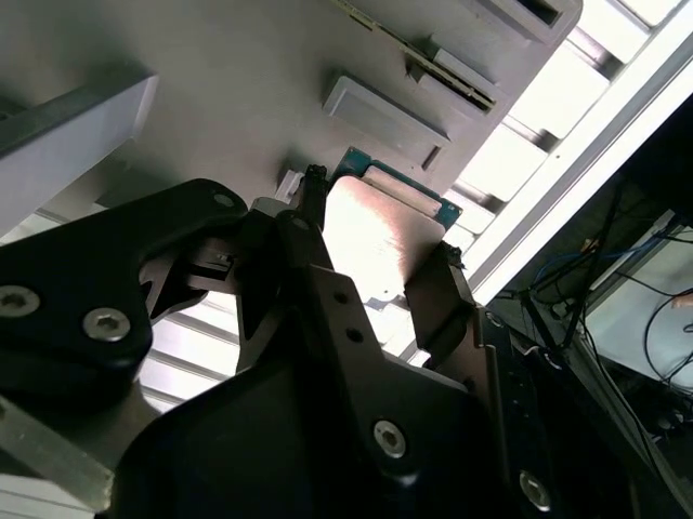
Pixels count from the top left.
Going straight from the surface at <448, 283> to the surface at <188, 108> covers 14.0 cm.
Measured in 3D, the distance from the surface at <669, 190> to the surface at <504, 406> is 108.3 cm.
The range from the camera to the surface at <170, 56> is 18.0 cm.
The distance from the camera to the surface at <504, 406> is 8.2 cm.
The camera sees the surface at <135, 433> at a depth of 6.2 cm.
